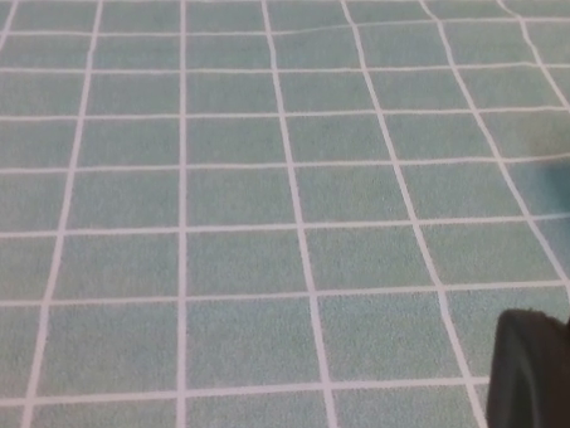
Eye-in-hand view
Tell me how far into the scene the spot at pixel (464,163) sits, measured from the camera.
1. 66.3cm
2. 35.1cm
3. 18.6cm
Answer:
2. 35.1cm
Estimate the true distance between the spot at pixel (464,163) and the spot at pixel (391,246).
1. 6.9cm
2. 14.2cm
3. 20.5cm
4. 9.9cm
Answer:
1. 6.9cm
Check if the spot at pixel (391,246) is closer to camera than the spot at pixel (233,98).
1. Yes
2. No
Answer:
1. Yes
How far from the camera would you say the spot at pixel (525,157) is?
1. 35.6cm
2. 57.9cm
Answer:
1. 35.6cm
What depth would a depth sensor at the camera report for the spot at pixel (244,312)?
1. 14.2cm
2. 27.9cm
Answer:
2. 27.9cm
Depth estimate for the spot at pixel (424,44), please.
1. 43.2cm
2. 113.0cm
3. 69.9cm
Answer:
1. 43.2cm
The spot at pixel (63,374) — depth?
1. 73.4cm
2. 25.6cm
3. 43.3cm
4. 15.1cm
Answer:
2. 25.6cm
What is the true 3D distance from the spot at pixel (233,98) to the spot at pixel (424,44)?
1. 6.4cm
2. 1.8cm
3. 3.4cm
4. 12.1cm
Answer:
4. 12.1cm
